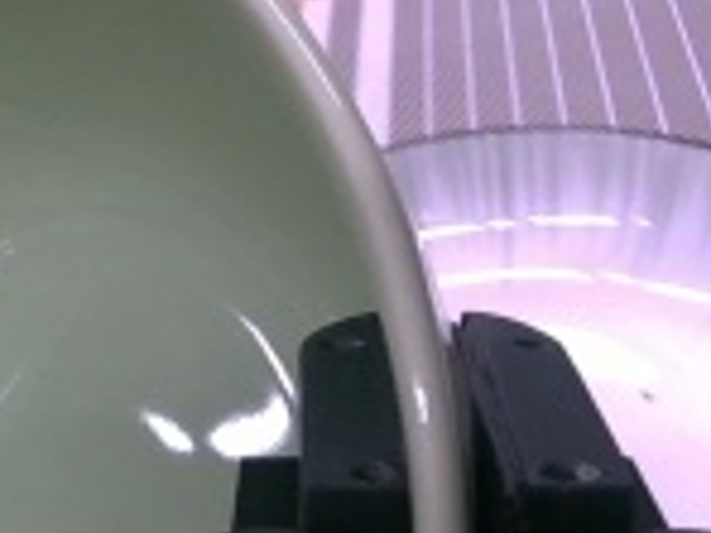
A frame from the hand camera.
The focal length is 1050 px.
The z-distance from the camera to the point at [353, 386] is 88 mm.
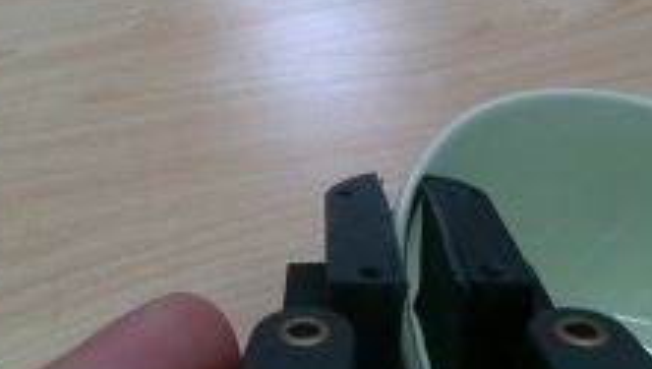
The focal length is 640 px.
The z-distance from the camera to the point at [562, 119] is 140 mm.
